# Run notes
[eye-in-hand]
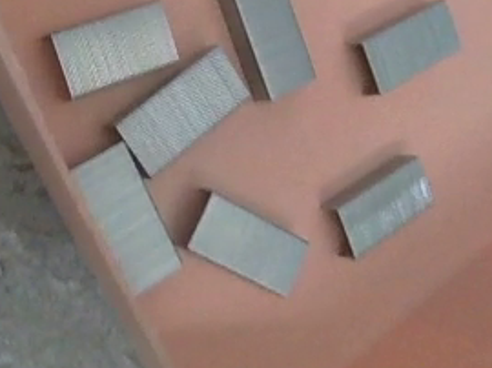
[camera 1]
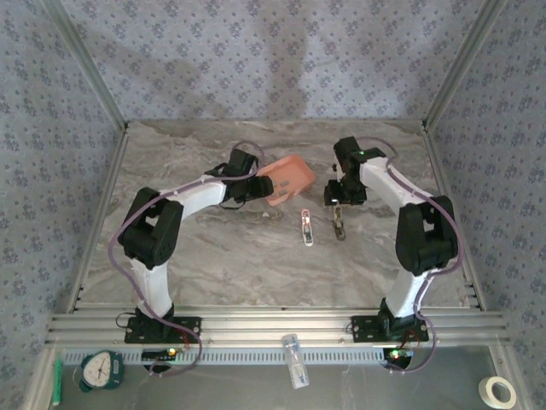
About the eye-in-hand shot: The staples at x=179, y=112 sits 13.7 centimetres from the camera.
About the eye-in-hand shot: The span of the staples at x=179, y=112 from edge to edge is 1.2 centimetres.
